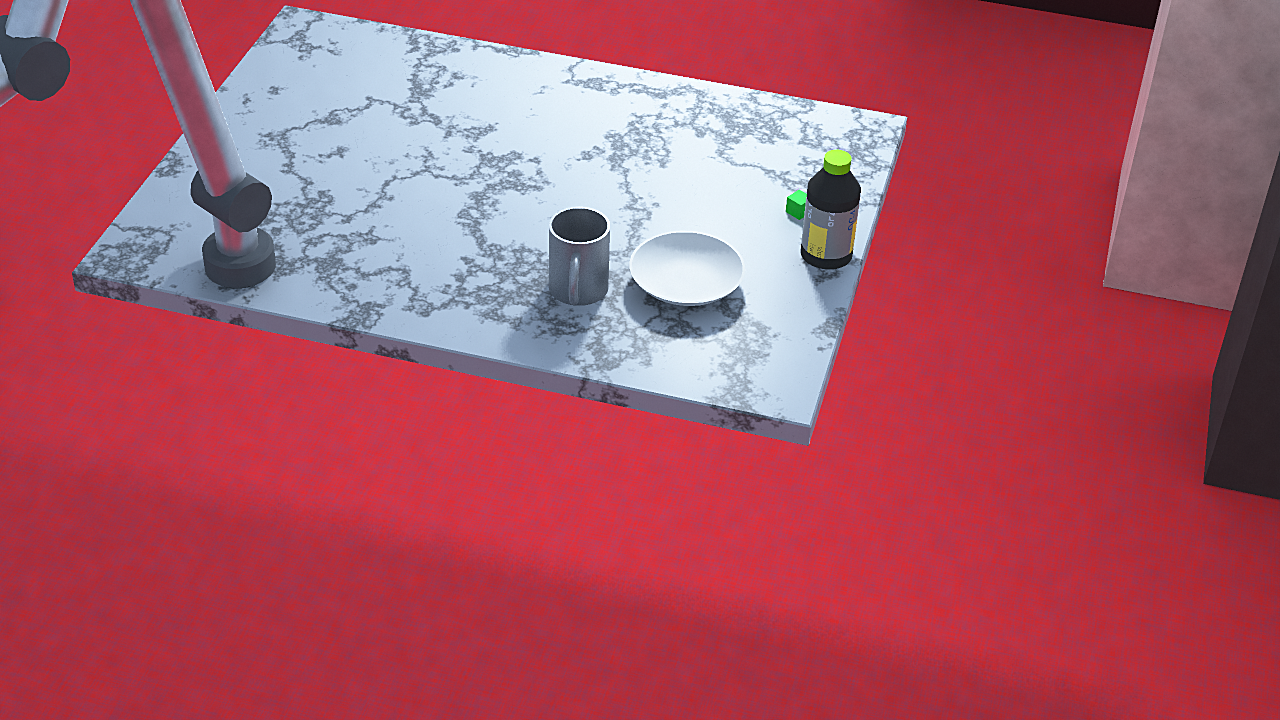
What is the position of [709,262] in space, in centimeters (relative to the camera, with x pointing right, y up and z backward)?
(7.9, 11.1, -225.0)

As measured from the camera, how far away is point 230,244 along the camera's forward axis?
2174mm

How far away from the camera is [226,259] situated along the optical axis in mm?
2180

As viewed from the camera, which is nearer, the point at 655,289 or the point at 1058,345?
the point at 655,289

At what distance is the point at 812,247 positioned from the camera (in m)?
2.246

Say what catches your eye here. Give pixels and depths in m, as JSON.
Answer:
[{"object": "bottle", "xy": [831, 213], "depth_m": 2.205}]

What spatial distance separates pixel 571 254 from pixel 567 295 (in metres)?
0.059

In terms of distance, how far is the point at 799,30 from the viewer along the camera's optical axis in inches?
168.86

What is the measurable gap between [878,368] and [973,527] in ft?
1.307

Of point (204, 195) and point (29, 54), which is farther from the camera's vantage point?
point (204, 195)

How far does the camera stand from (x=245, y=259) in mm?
2181

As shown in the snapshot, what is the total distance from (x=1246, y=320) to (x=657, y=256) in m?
1.289

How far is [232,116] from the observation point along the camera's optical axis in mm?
2448

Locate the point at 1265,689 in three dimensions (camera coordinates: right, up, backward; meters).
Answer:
(0.930, -0.490, -2.948)

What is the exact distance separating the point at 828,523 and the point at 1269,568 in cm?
69.8

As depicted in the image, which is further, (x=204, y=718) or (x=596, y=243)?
(x=204, y=718)

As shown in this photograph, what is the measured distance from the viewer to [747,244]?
2288 millimetres

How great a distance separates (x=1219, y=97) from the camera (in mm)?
3341
